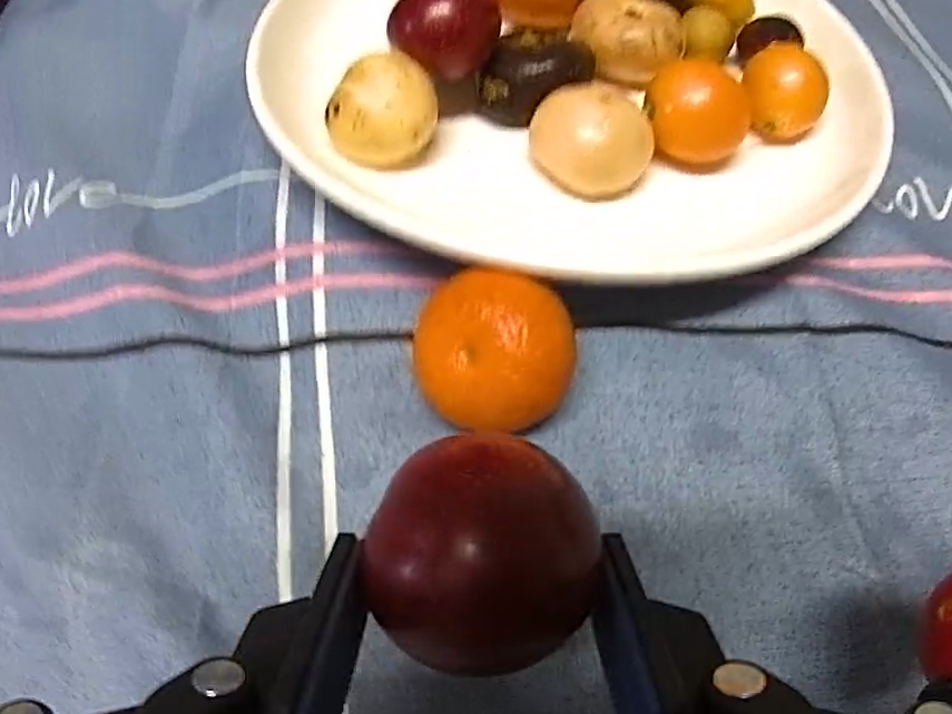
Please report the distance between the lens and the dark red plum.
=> 0.098 meters
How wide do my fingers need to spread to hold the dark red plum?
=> 0.038 meters
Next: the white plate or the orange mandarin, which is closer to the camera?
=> the orange mandarin
